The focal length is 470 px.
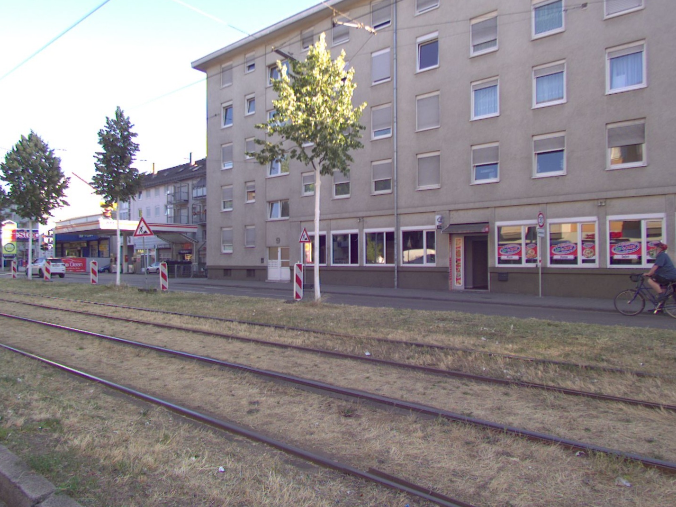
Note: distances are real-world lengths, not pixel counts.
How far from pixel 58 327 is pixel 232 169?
2186 cm

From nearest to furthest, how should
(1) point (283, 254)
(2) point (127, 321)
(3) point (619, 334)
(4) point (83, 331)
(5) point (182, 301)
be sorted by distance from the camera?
(3) point (619, 334), (4) point (83, 331), (2) point (127, 321), (5) point (182, 301), (1) point (283, 254)

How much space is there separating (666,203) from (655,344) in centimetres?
1187

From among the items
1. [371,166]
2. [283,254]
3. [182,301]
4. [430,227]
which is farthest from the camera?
[283,254]

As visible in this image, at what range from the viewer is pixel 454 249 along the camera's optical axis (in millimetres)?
21477

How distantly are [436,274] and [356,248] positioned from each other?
8.82 metres

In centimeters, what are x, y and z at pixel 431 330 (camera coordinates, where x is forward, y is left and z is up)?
(907, -175, -140)

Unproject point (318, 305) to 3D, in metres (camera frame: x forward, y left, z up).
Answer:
(12.57, 0.52, -1.35)

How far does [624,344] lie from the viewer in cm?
746

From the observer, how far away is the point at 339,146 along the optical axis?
1233 cm

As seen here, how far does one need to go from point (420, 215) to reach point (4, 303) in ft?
56.0

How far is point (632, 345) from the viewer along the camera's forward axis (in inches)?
290

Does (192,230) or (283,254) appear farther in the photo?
(192,230)

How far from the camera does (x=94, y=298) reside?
1691 centimetres

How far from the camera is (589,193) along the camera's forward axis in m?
18.1

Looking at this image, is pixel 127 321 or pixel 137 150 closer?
pixel 127 321

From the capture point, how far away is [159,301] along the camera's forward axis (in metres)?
15.5

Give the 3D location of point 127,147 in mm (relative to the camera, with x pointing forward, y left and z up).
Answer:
(19174, 8806, 4320)

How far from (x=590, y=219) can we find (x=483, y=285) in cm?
715

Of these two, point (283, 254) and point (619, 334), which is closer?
point (619, 334)

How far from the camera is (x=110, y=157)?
18793 mm

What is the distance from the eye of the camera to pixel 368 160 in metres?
24.0

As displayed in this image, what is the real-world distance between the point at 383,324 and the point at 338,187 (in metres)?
18.5
